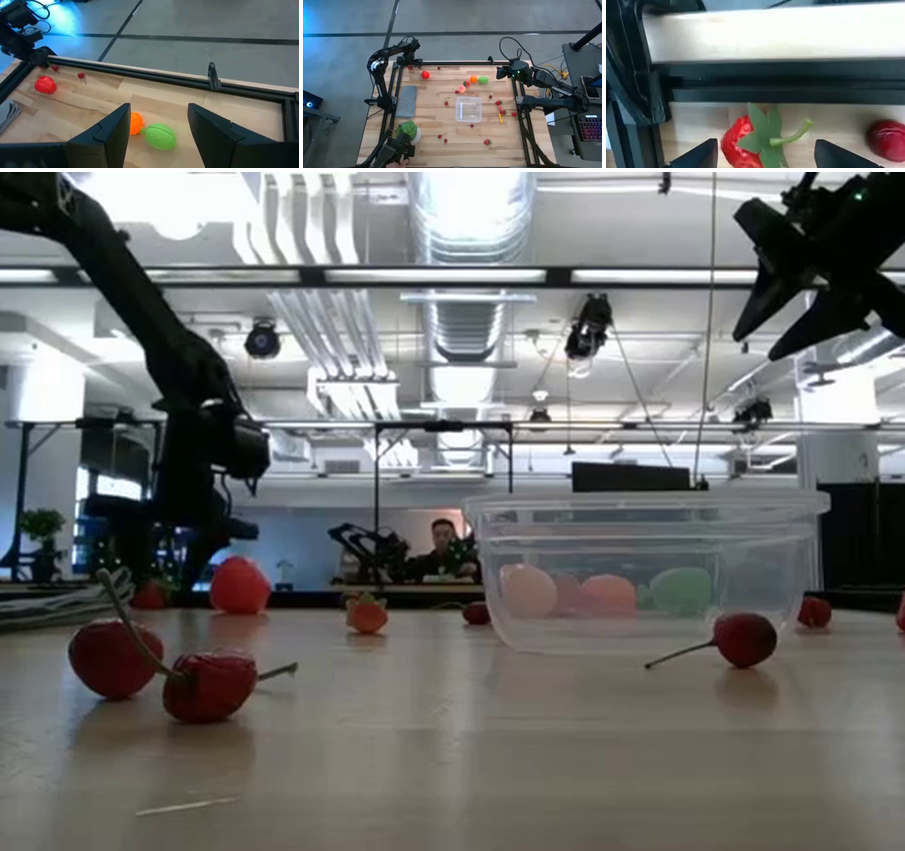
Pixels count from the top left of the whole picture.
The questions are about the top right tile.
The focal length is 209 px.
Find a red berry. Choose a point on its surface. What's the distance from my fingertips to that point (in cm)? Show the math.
Where the fingertips would meet: pixel (767, 147), depth ≈ 11.0 cm
Red berry: pixel (893, 140), depth ≈ 10.3 cm
Ahead = object depth − fingertip depth = 10.3 − 11.0 = -0.7 cm
Right of the fingertips ≈ 6.2 cm
Down from the fingertips ≈ -0.5 cm
Distance = √(ahead² + right² + down²) = √((-0.7)² + 6.2² + (-0.5)²) = 6.3 cm
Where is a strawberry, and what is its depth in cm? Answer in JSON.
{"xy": [747, 148], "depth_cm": 10.8}
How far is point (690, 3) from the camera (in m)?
0.113
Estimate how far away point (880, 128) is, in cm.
10.6
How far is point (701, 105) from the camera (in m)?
0.126
